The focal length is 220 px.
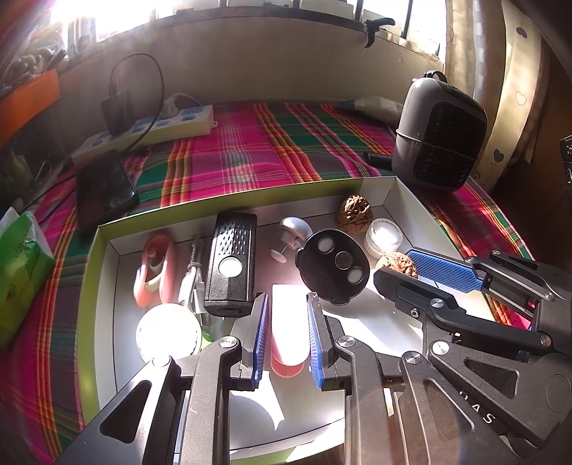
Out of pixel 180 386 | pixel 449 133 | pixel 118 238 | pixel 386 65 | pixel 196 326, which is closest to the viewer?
pixel 180 386

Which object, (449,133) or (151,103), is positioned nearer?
(449,133)

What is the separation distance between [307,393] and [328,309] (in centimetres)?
5.3

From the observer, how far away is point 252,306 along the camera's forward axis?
107 mm

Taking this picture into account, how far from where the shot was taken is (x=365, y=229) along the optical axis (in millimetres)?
158

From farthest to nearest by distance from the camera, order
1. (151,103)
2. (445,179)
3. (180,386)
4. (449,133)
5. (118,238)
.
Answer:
(151,103)
(445,179)
(449,133)
(118,238)
(180,386)

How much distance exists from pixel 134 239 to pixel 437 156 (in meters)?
0.292

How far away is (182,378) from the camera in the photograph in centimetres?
6.1

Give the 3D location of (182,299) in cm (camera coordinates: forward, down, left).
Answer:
(11.2, 3.2, 5.8)

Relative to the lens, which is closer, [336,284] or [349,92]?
[336,284]

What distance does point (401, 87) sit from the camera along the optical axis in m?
0.399

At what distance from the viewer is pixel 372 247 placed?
15.0cm

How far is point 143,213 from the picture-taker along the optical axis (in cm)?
12.2

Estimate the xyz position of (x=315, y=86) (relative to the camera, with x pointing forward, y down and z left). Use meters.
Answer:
(0.385, -0.336, -0.063)

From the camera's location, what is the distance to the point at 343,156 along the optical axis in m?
0.253

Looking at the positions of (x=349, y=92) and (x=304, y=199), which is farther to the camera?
(x=349, y=92)

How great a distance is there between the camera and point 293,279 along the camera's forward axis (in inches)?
5.56

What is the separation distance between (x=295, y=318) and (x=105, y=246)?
13.7cm

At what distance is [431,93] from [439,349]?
213 millimetres

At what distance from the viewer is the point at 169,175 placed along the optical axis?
8.03 inches

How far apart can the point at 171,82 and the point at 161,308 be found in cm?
43.2

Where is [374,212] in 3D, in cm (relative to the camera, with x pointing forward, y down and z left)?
(18.7, -2.8, -8.0)

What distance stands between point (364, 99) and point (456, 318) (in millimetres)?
431
